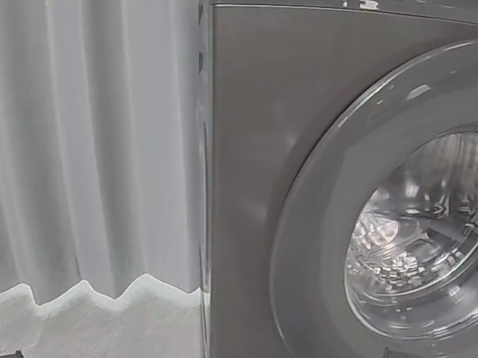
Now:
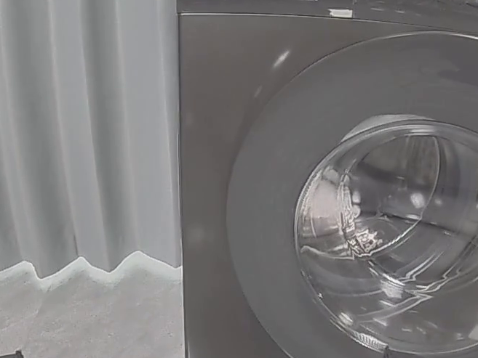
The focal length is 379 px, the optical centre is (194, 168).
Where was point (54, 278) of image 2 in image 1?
[54, 304]
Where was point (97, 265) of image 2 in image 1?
[101, 290]
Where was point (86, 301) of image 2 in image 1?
[90, 331]
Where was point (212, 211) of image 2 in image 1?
[249, 257]
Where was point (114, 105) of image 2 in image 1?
[120, 114]
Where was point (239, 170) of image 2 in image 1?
[290, 210]
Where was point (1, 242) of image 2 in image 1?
out of view
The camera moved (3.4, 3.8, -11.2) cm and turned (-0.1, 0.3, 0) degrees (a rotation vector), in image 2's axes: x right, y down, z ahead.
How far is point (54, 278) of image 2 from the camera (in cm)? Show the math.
Same point in image 1: (54, 304)
Lens distortion: too large to triangulate
Depth by eye: about 112.2 cm
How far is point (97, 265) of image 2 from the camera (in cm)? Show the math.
Same point in image 1: (101, 290)
Lens distortion: too large to triangulate
Depth by eye: about 114.6 cm
